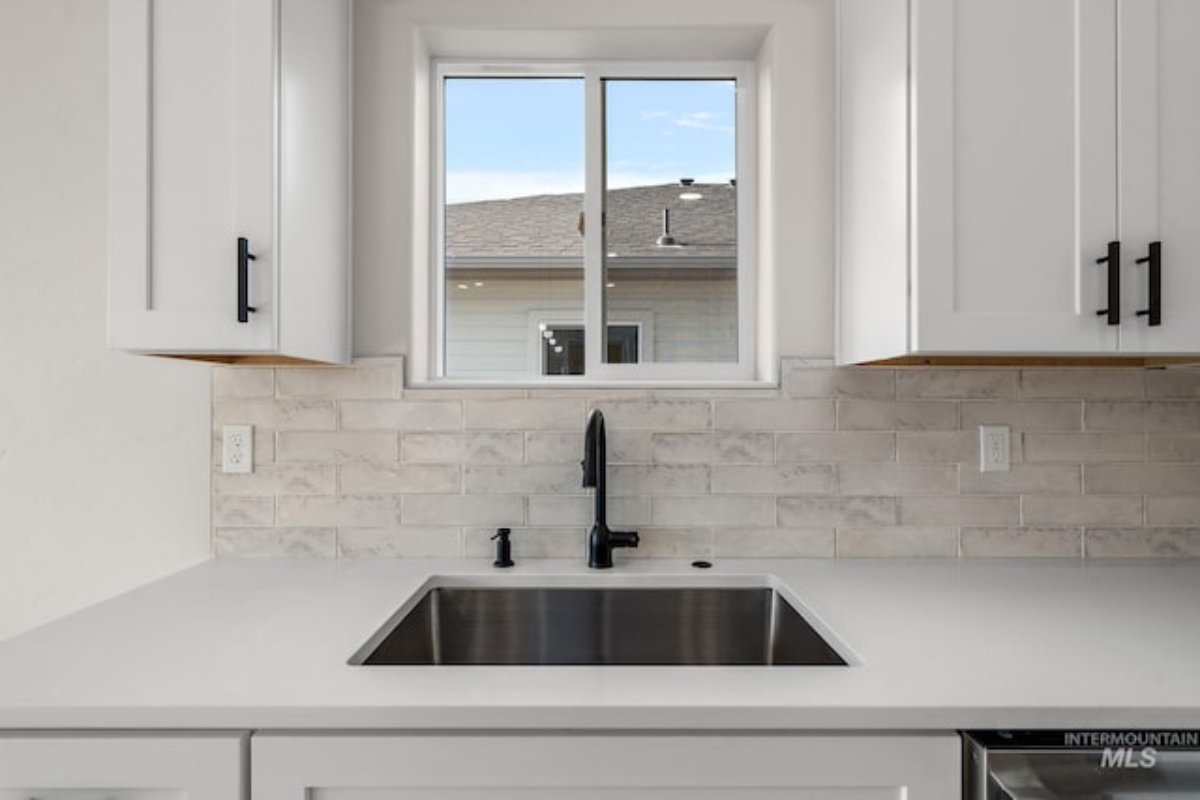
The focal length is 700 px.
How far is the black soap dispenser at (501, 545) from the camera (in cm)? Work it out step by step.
Opposite edges: (500, 527), (504, 568)
True span ≈ 9.5 cm
Apparent span = √((504 − 500)² + (568 − 527)²) = 41 px
Depth = focal length × true span ÷ apparent span = 700 × 9.5 ÷ 41 = 162.2 cm
